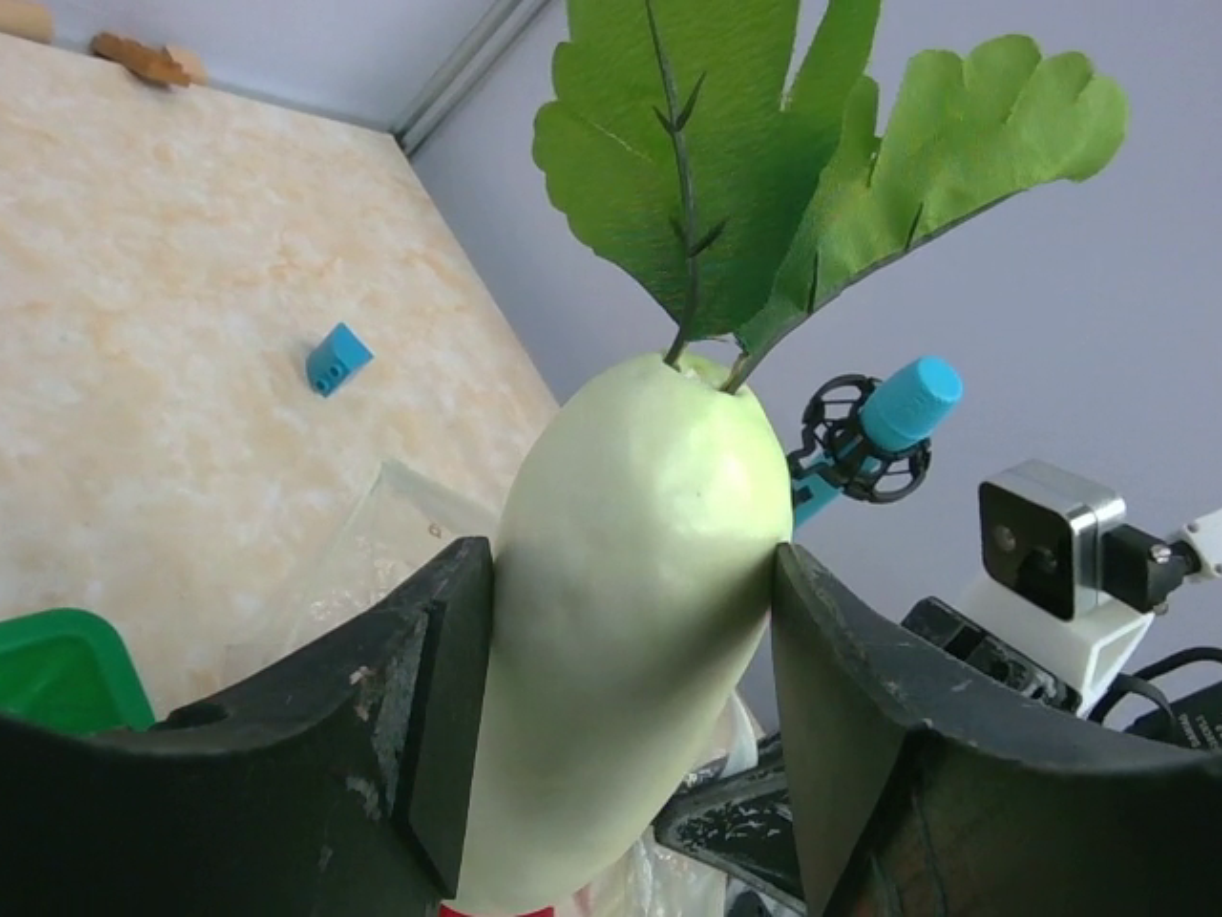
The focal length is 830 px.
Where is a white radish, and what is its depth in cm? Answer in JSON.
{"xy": [650, 501], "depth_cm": 13.0}
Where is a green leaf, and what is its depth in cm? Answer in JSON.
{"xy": [1009, 119], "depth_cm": 14.0}
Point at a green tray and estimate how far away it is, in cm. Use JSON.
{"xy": [42, 667], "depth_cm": 29.9}
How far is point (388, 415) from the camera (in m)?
0.582
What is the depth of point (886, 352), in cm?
68.4
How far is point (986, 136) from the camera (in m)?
0.140
